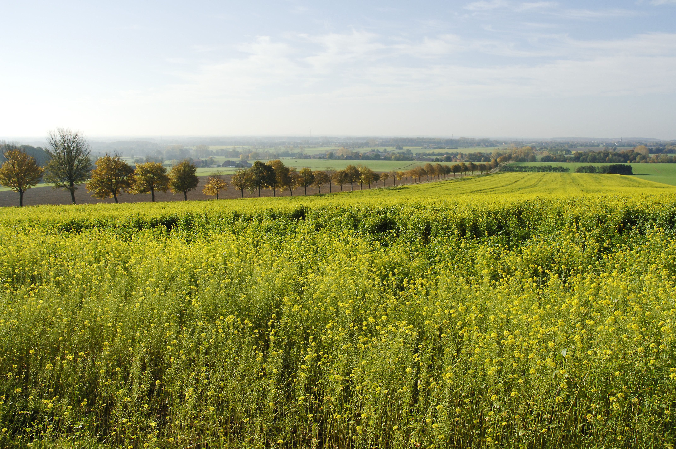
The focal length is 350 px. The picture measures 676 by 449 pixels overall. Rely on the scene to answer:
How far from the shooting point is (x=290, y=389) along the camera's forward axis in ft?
14.8

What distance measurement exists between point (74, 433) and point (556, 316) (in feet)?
21.4

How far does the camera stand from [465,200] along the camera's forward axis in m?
15.6

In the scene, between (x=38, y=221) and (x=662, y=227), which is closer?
(x=662, y=227)

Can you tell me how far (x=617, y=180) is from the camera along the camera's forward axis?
63.4 meters

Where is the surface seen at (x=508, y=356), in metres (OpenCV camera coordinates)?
(1.96, 1.52, 4.05)

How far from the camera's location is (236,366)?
15.2ft

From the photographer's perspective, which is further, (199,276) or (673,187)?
(673,187)

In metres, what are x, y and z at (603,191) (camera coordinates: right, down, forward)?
(22.34, -2.77, 29.64)

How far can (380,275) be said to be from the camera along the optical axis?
27.3ft

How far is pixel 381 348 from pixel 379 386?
659 mm

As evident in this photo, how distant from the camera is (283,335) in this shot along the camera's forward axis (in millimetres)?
5160

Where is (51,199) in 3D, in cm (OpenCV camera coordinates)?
(-5034, -436, 6188)

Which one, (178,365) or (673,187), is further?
(673,187)

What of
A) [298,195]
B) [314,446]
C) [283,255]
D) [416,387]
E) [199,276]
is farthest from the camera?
[298,195]

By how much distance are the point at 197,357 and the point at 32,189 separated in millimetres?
95821

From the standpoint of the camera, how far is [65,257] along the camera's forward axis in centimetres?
936

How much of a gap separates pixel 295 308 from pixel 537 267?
583 centimetres

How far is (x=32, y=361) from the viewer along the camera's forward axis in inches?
178

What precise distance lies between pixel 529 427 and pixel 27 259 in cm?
1151

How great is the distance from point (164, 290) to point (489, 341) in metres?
6.28

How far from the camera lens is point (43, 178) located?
136 feet

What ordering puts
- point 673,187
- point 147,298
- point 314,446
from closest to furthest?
point 314,446, point 147,298, point 673,187
